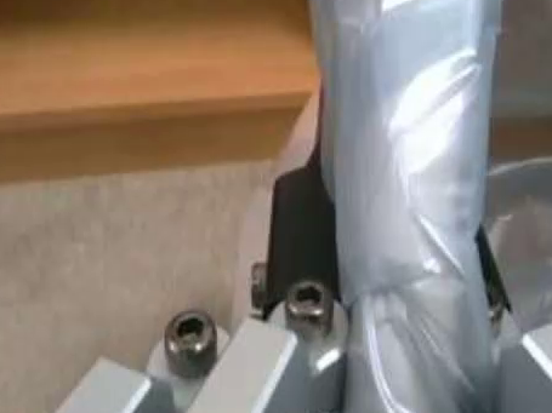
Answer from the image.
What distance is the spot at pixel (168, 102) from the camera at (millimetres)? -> I'd estimate 474 mm.
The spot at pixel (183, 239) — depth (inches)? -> Approximately 19.3 in.
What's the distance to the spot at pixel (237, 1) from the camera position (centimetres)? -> 54.6 cm from the camera.
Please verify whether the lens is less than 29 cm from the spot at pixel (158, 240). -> Nope
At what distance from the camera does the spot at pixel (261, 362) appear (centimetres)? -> The camera is 8.6 cm from the spot at pixel (261, 362).
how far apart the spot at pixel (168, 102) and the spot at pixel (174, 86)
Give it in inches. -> 0.6 in or so.
